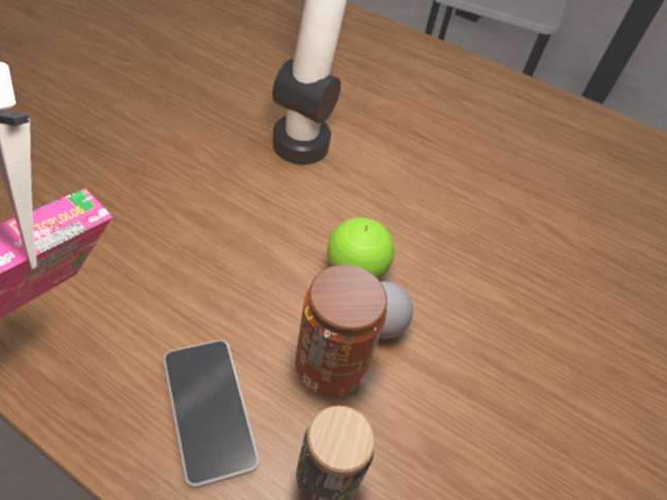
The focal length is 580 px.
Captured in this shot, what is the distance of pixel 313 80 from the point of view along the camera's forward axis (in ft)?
2.578

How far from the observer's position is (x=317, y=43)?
2.468ft

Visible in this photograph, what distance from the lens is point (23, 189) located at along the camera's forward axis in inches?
15.69

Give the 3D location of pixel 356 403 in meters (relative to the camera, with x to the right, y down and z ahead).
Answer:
(0.025, 0.170, 0.642)

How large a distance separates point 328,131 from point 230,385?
0.428 m

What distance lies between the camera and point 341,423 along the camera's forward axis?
0.514 meters

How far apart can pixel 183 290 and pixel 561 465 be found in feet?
1.538

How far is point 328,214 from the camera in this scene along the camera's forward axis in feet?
2.687

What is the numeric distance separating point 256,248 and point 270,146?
207 millimetres

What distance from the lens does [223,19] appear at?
111.3 centimetres

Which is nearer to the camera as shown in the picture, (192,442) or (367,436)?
(367,436)

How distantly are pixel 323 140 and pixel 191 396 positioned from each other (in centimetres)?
43.3

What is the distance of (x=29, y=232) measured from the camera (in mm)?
415

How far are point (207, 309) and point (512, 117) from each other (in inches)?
25.22

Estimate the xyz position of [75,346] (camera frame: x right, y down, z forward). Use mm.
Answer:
(-293, 109, 639)

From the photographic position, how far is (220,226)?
0.779m

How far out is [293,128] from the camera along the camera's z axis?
847 mm

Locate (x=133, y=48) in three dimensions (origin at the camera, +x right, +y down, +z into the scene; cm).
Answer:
(-35.9, -36.3, 101.7)

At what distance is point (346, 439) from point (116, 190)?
1.633 ft
